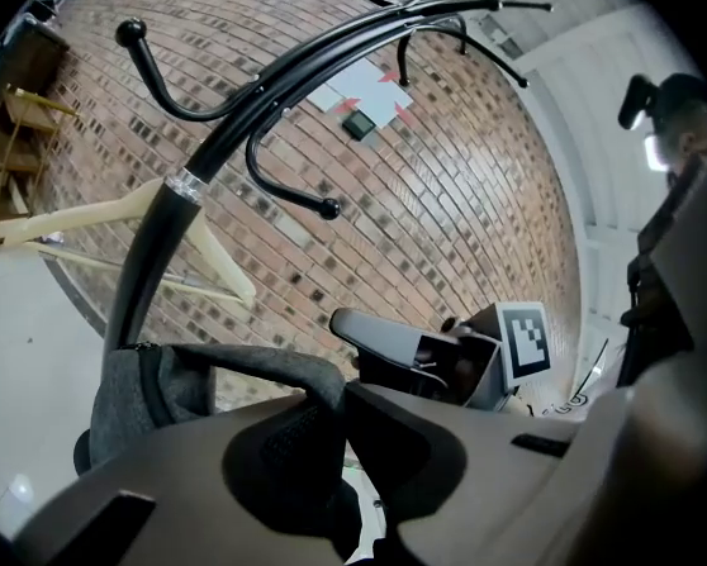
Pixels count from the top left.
How far from the coat rack seen at x=170, y=242 is the point at x=488, y=304?

46.3 inches.

Camera-wise, the coat rack seen at x=170, y=242 or the point at x=288, y=233, which is closer?

The coat rack seen at x=170, y=242.

Quick one: depth of the point at x=311, y=205?

6.9 inches.

What's the camera depth reading for the point at x=259, y=289?

24.2 inches.

From the camera, how far is the point at x=489, y=169?

28.2 inches.

the depth at the point at x=280, y=156?

20.8 inches.

How far does the camera sit from the point at x=488, y=304?

35.3 inches.

